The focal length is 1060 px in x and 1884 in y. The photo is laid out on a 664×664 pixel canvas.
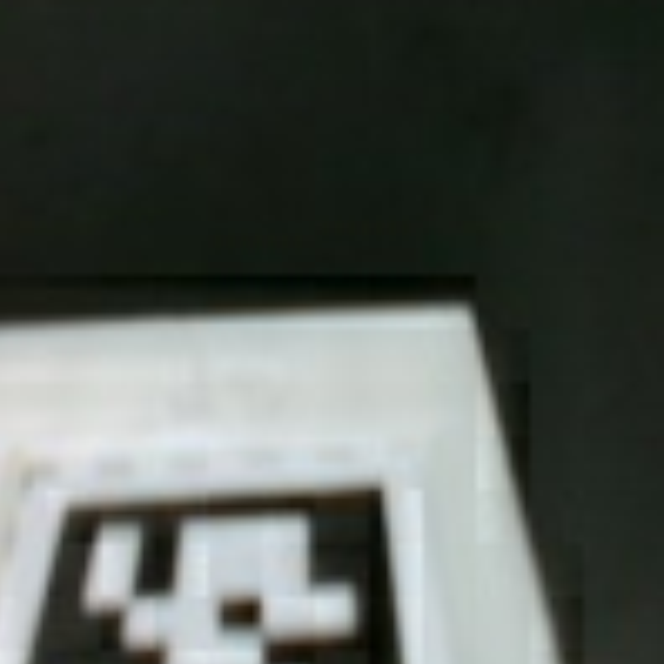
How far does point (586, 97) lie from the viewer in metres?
0.11

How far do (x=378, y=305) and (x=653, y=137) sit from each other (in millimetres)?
30

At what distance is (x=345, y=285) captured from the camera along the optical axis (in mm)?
107

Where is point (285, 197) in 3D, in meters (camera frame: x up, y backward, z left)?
(0.007, -0.105, 0.005)

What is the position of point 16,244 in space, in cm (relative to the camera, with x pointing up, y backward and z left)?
(0.5, -10.2, 3.0)

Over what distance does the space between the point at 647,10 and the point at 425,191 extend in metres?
0.02

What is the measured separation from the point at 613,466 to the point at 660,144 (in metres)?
0.02

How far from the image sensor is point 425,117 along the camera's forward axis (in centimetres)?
10.5

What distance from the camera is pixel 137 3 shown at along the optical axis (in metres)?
0.10

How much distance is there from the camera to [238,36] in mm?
102

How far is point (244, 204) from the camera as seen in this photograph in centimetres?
10.4

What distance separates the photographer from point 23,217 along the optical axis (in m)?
0.10

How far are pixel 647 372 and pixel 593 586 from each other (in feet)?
0.05

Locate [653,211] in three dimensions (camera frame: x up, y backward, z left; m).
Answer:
(0.007, -0.109, -0.033)

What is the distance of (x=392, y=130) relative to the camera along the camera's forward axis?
0.344ft

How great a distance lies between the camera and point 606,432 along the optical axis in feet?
0.37
